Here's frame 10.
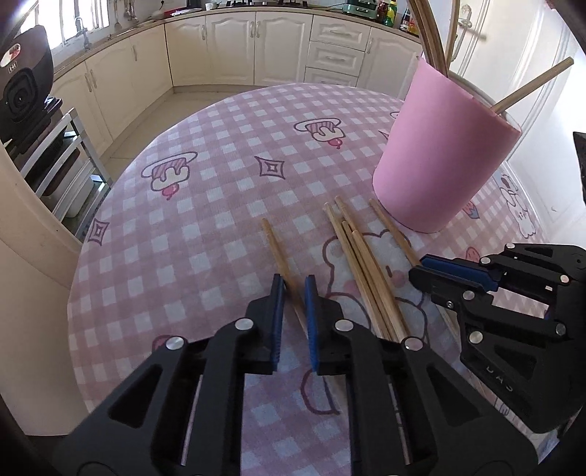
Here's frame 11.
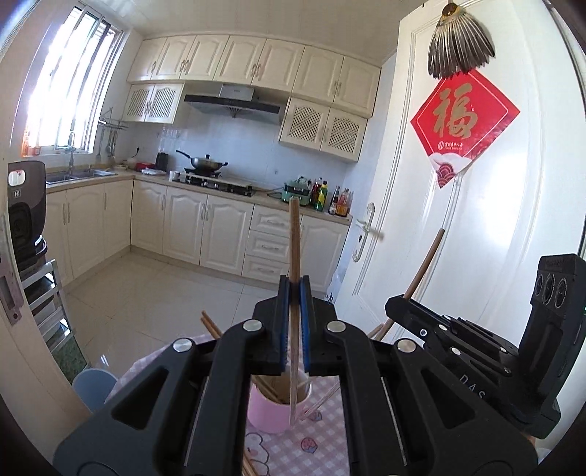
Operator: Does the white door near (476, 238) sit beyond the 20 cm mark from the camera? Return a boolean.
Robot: true
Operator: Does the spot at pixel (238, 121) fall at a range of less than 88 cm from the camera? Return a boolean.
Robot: false
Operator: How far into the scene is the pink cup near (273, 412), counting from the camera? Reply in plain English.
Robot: The depth is 21.8 cm.
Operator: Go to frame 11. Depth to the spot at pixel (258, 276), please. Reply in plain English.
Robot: 196.5 cm or so.
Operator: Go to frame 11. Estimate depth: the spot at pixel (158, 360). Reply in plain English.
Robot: 5.4 cm, roughly.
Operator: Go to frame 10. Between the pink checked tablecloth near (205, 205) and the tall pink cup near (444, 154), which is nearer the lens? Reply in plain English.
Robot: the tall pink cup
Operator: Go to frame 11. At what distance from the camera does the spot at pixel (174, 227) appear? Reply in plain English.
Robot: Its depth is about 181.7 cm.
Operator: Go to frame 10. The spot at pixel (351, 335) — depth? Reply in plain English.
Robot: It's roughly 7.2 cm from the lens.
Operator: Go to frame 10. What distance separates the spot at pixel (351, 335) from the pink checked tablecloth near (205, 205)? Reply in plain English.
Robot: I get 12.7 cm.
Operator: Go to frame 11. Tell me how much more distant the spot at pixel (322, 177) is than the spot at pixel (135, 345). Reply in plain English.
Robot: The gap is 136.6 cm.
